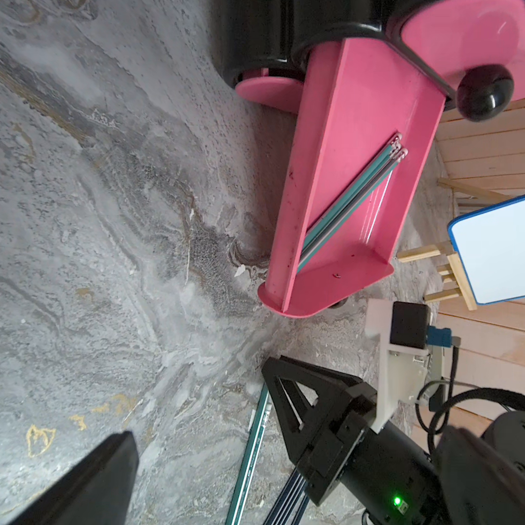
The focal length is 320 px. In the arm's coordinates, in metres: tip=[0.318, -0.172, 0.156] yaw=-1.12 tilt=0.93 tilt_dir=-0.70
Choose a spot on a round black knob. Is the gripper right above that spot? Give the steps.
Round black knob: pixel (487, 84)
Spot straight below the gripper: (92, 330)
Gap right in the image ≈ 0.159 m
Gap up in the image ≈ 0.130 m
Image right, in the arm's axes = (cos(yaw), sin(yaw)) = (cos(-1.12), sin(-1.12)) = (0.436, -0.900)
Image up, in the arm's axes = (-sin(yaw), cos(yaw)) = (0.900, 0.436)
Move = gap right · image right + gap up · image up = 0.159 · (0.436, -0.900) + 0.130 · (0.900, 0.436) = (0.186, -0.086) m
Goal = tip + move = (0.318, -0.172) + (0.186, -0.086) = (0.504, -0.258) m
Length of the move = √(0.186² + (-0.086)²) = 0.205 m
Lined up (within 0.02 m)? 0.205 ≥ 0.02, so no
